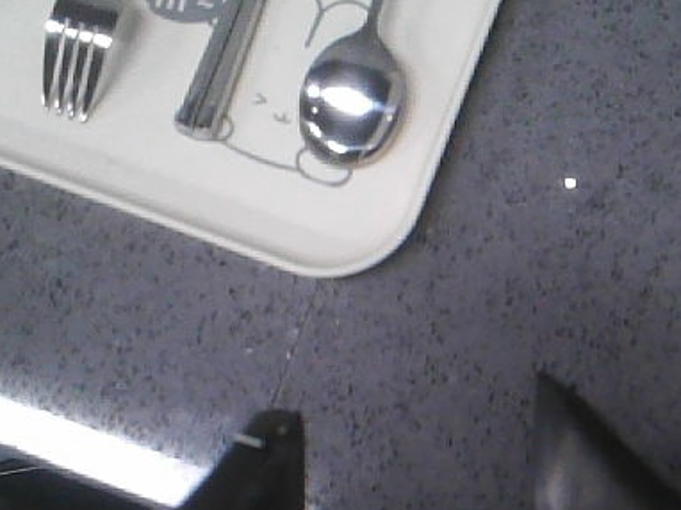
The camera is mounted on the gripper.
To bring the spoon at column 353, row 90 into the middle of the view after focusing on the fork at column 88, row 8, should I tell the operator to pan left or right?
Right.
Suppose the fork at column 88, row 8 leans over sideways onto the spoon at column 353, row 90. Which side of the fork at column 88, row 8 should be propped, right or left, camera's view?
Right.
